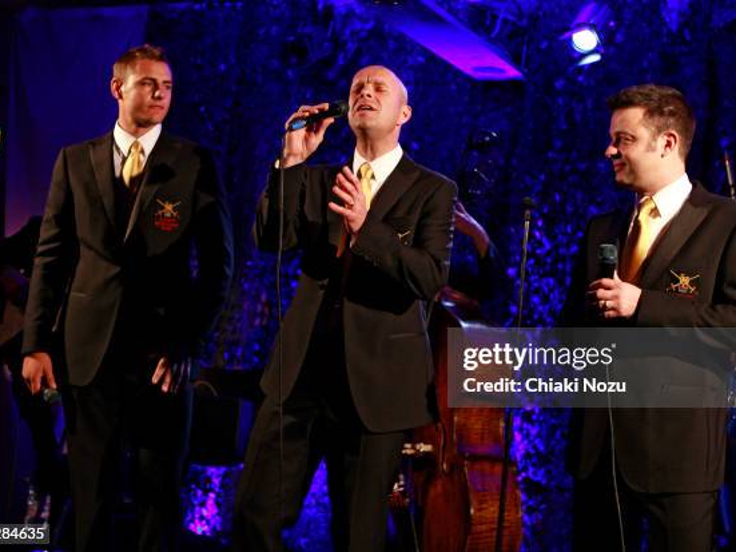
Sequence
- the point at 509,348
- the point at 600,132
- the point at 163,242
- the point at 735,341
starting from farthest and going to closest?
the point at 600,132
the point at 509,348
the point at 163,242
the point at 735,341

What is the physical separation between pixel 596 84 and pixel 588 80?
1.9 inches

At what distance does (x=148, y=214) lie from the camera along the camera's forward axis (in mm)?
3171

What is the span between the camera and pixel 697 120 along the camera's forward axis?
4622mm

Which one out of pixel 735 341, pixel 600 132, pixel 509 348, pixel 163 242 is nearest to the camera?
pixel 735 341

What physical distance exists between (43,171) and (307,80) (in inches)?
67.5

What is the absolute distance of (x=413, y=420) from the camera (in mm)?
2818

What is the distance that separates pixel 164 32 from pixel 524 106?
221 centimetres

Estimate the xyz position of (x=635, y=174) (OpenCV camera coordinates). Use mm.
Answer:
(813, -309, 2801)

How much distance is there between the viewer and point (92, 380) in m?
3.04

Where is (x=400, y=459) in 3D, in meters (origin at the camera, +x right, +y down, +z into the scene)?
(0.10, 0.56, 2.84)

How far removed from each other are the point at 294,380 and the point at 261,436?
21 centimetres

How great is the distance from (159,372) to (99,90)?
304 centimetres

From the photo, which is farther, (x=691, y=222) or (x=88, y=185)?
(x=88, y=185)

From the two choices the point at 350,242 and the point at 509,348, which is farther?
the point at 509,348

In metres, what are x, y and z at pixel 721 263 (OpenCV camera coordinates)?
(1.01, -0.03, 2.62)

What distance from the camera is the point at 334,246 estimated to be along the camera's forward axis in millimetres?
2950

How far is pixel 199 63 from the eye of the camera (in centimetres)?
543

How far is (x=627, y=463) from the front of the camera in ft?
8.39

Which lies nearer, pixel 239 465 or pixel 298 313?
pixel 298 313

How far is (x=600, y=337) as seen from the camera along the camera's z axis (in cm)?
275

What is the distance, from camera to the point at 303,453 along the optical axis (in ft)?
9.27

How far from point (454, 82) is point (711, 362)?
2.80 meters
